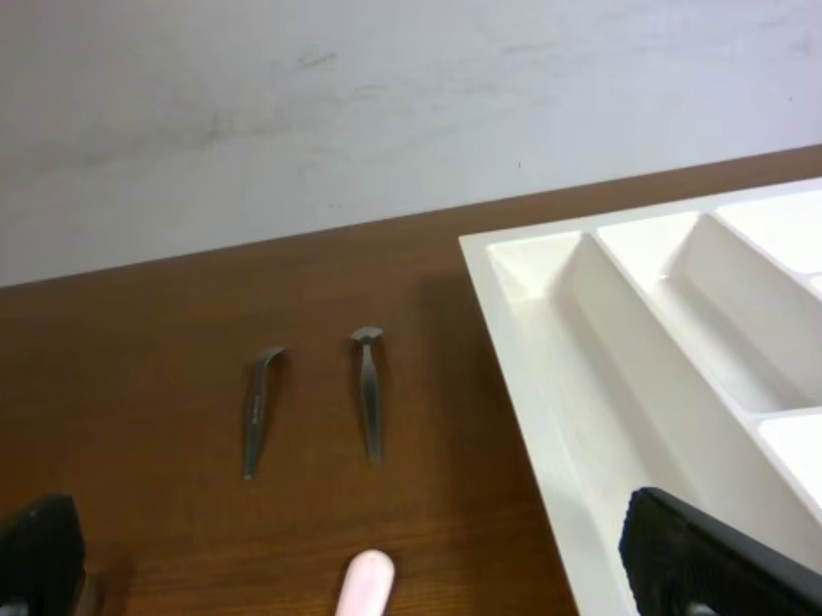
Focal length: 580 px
Toward the grey utensil at (x=367, y=334), the pink-handled utensil at (x=367, y=581) must move in the image in this vertical direction: up.
toward the pink-handled utensil at (x=367, y=581), the camera-relative depth direction for the grey utensil at (x=367, y=334): closer
